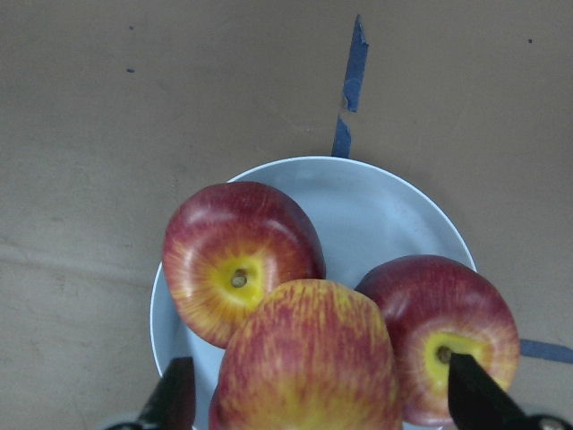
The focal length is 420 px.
(1) Do we move right or left to line up with the small pale plate seen at (376, 207)?
Solution: right
(2) Along the gripper's pointing direction, how far is the fingertip plane from the small pale plate seen at (376, 207)? [meters] Roughly is fine. Just the number.
Solution: 0.08
(3) Please give the three-axis offset from the jaws to the paler apple seen at (309, 357). [meters] Roughly is fine. Just the number. Use signs: + is right and down and forward.
Solution: -0.01, -0.02, -0.04
